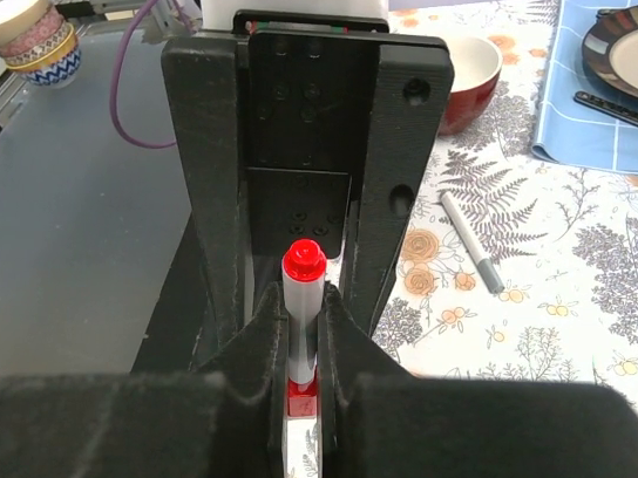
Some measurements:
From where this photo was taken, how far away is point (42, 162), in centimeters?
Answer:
63.9 cm
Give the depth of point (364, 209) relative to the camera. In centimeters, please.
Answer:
14.3 cm
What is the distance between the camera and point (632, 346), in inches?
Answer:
14.0 in
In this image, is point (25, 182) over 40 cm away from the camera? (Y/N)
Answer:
Y
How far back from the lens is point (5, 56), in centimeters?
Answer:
68.9 cm
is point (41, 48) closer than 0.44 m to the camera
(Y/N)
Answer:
N
